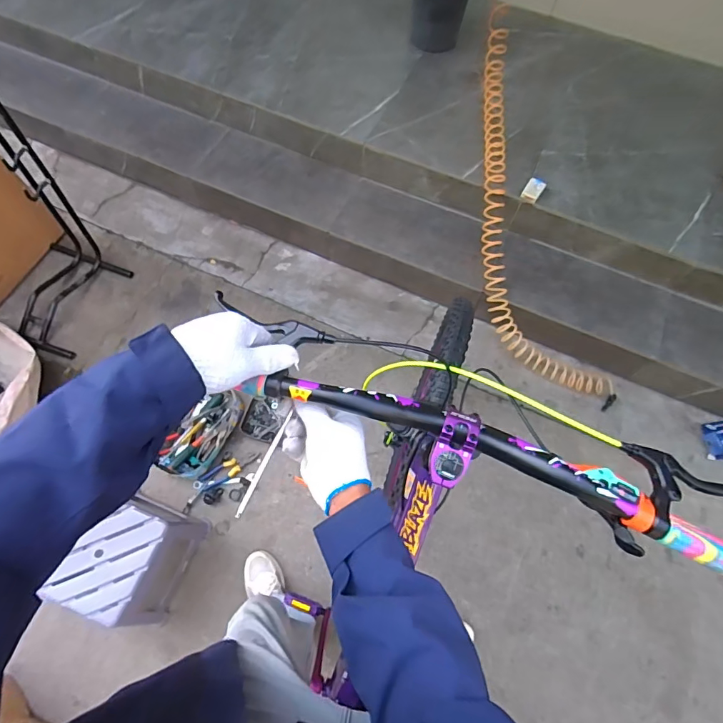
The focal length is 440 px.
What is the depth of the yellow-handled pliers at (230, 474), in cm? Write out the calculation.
Edges: (193, 487), (258, 454)
Real size across the view ≈ 23.0 cm
Size in the image = √((258 − 193)² + (487 − 454)²) = 73 px
Distance = focal length × real size ÷ size in the image = 440 × 23.0 ÷ 73 = 138.6 cm
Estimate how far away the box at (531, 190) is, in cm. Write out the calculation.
Edges: (540, 178), (526, 202)
Real size across the view ≈ 9.6 cm
Size in the image = √((540 − 526)² + (202 − 178)²) = 28 px
Distance = focal length × real size ÷ size in the image = 440 × 9.6 ÷ 28 = 150.9 cm
